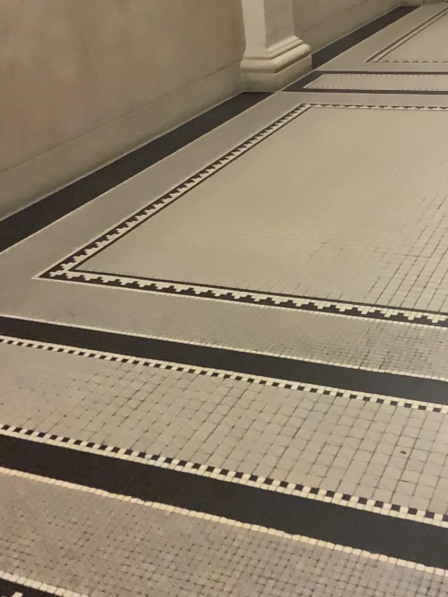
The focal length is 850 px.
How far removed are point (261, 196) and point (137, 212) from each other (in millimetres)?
582

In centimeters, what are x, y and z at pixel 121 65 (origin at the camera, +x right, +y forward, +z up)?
(-57, 474, 130)

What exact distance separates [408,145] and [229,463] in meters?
2.85

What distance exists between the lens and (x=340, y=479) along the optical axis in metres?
2.06

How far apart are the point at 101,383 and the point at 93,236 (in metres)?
1.25

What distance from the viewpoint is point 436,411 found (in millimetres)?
2263

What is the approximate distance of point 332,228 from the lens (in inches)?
139

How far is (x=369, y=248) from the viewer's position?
130 inches

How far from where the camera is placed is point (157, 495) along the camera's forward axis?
6.82 feet

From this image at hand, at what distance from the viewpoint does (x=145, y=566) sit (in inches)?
73.2

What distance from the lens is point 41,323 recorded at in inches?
118

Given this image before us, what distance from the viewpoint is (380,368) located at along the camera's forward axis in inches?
98.5

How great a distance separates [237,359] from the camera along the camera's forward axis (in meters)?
2.64

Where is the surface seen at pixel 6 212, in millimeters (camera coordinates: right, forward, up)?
(-1020, 4046, 405)

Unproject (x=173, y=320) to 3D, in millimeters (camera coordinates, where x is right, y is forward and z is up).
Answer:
(-172, 2933, -74)
